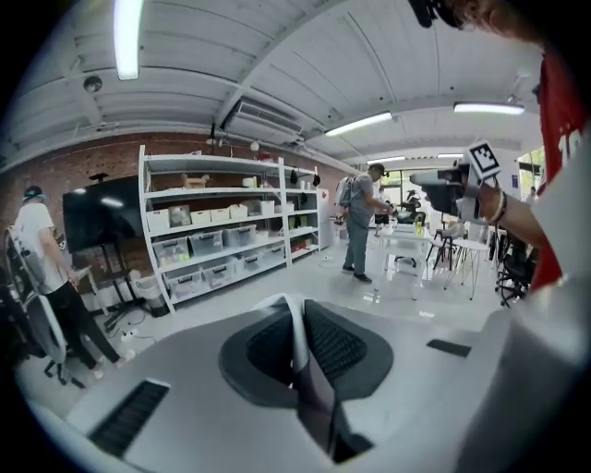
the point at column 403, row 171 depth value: 4.46 meters
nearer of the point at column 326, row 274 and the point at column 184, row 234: The point at column 184, row 234
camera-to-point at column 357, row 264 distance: 1.89 meters
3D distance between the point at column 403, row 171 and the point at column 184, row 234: 6.76 meters
